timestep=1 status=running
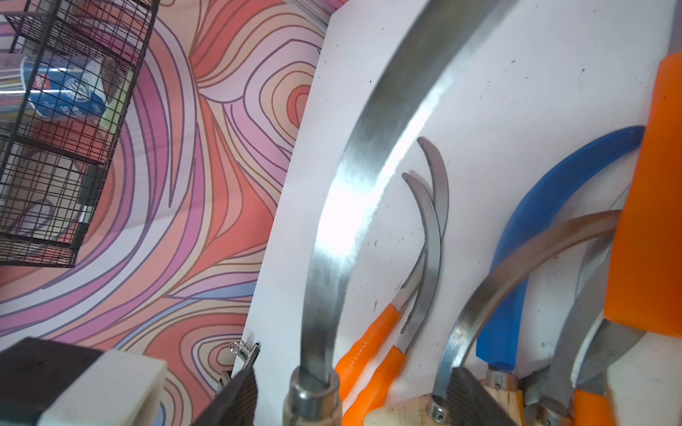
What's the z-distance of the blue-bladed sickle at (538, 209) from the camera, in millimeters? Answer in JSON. {"result_mm": 193}
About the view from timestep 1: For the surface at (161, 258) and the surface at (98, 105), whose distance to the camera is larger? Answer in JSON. {"result": "surface at (161, 258)"}
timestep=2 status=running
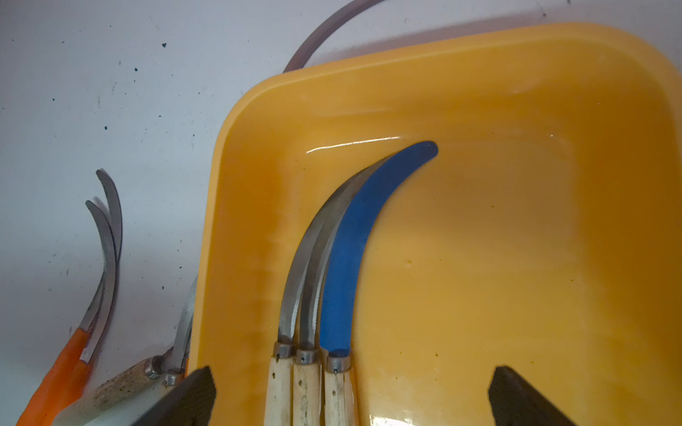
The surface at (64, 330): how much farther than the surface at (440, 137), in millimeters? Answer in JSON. {"result_mm": 133}
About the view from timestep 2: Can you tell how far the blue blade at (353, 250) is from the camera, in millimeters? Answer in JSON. {"result_mm": 211}
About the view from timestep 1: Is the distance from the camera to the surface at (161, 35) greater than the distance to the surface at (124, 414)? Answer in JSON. {"result": true}
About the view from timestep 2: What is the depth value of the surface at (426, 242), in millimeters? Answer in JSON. {"result_mm": 207}
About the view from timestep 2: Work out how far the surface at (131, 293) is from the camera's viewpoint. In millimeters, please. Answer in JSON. {"result_mm": 316}
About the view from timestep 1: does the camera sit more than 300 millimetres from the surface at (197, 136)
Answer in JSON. {"result": true}
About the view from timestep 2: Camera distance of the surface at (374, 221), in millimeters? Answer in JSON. {"result_mm": 223}
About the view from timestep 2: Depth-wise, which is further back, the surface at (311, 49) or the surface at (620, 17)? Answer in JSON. {"result": "surface at (311, 49)"}
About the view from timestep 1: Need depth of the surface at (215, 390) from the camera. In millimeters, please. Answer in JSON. {"result_mm": 579}
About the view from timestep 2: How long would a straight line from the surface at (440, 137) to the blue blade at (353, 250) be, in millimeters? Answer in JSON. {"result_mm": 102}
